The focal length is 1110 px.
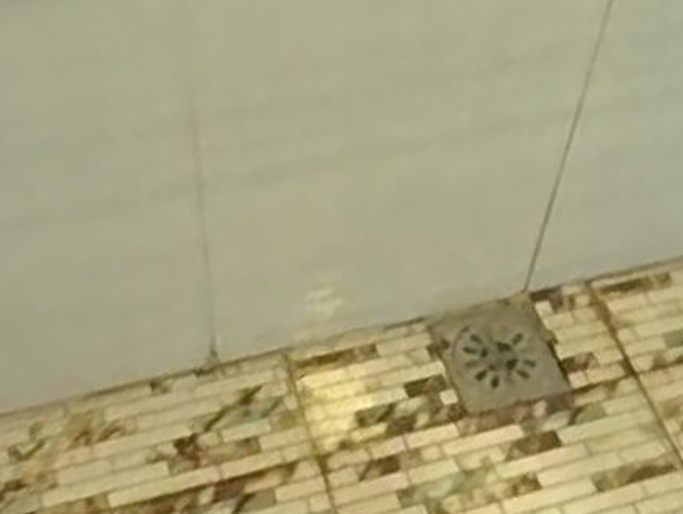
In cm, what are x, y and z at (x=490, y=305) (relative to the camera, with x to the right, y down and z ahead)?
(14.3, 4.6, 106.9)

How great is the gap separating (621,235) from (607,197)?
75 millimetres

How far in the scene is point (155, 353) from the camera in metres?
0.98

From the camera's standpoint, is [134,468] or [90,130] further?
[134,468]

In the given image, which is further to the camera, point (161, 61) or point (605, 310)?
point (605, 310)

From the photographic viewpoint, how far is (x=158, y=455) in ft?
3.17

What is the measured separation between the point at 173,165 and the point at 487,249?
35.2 centimetres

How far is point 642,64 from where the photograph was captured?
34.46 inches

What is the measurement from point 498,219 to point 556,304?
5.11 inches

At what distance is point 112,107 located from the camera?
72.8cm

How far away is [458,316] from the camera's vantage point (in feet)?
3.48

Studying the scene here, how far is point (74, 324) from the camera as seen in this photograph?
0.93m

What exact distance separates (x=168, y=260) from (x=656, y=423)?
0.46 metres

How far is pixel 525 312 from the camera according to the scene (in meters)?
1.06

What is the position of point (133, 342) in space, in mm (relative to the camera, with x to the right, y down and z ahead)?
(-180, 73, 966)

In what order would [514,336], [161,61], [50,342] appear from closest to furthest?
[161,61]
[50,342]
[514,336]

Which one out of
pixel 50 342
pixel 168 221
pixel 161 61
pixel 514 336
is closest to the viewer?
pixel 161 61

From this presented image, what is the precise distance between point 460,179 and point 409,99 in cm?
13.2

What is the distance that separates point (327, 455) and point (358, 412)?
0.05 metres

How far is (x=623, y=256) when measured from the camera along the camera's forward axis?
108.2cm

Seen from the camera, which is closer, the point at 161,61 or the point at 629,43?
the point at 161,61

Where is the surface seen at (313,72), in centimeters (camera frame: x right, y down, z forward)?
(-2.0, -13.3, 79.5)

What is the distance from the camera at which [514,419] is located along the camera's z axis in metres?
0.99
